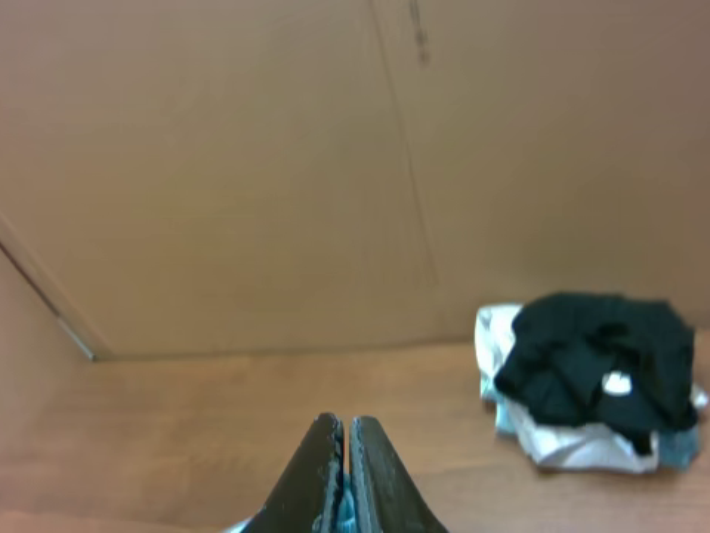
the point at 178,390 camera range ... 1022 mm
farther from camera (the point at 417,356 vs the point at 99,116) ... the point at 417,356
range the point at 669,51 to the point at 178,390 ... 1019 mm
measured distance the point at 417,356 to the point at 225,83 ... 581 mm
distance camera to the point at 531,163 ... 673 mm
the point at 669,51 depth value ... 561 mm
